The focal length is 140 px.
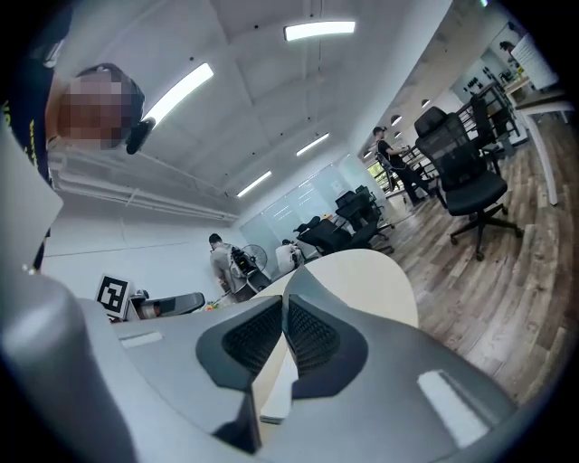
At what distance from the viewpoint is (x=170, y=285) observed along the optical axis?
1713mm

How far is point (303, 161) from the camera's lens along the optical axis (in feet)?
15.954

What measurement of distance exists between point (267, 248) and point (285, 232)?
0.886 meters

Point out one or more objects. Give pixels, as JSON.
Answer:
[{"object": "thin pale sheet", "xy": [281, 392]}]

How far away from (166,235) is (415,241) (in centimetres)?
410.8

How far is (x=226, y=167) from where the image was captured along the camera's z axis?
3.674 metres

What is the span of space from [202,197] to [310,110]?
4.298 m

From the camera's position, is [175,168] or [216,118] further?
[216,118]

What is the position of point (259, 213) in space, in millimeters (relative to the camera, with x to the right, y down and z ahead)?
(-1117, -576, 5022)

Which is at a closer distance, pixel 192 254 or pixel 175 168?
pixel 175 168

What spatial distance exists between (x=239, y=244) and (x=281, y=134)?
3.998 m

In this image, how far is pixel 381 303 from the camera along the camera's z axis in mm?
219

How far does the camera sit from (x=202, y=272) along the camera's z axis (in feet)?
8.298

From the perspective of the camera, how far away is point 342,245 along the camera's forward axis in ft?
5.788

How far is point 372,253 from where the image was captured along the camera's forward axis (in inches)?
16.95

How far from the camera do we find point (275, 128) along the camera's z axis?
341.5cm

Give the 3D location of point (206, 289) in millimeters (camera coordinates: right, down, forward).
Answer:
(-1638, 1210, 2346)

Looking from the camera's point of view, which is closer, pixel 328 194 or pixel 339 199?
pixel 339 199
